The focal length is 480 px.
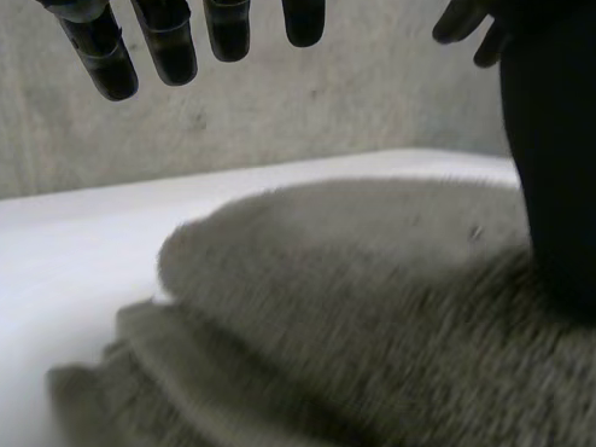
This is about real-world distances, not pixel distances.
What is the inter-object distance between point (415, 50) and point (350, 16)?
16.2 centimetres

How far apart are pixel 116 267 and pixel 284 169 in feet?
1.177

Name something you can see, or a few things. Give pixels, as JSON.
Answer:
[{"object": "towel", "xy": [357, 299]}]

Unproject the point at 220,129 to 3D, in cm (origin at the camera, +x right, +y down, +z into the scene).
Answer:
(-11.0, -13.3, 68.2)

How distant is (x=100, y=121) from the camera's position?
0.592 metres

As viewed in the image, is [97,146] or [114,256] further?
[97,146]

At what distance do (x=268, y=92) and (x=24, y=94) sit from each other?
1.032ft

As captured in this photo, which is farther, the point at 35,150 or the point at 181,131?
the point at 181,131

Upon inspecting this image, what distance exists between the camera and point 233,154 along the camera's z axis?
0.701m

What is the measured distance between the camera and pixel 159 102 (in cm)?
62.6

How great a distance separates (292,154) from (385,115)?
20.9 centimetres

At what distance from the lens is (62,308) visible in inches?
13.61

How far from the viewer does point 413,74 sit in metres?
0.868

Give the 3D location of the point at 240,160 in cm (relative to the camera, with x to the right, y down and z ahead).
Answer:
(-8.4, -9.4, 70.8)

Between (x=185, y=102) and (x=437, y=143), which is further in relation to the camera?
(x=437, y=143)

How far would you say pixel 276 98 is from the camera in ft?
2.365

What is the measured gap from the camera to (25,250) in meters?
0.434

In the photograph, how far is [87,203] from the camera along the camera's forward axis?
0.551 meters
